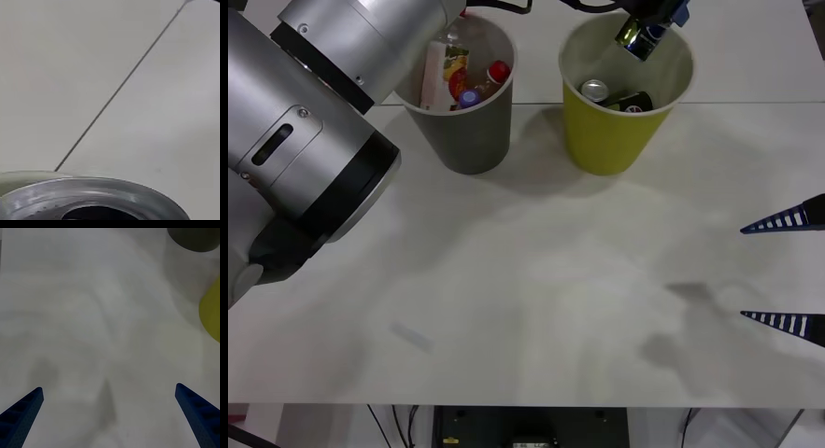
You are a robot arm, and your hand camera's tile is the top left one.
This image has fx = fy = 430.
point (x=31, y=45) depth (from camera): 56.6 centimeters.
point (x=144, y=135) to point (x=82, y=52) straight line: 13.9 centimeters.
farthest of point (x=144, y=135) and point (x=209, y=31): Point (x=209, y=31).
point (x=133, y=32) camera range: 59.8 centimeters.
depth of point (x=123, y=98): 54.3 centimeters.
estimated depth of point (x=82, y=52): 57.1 centimeters.
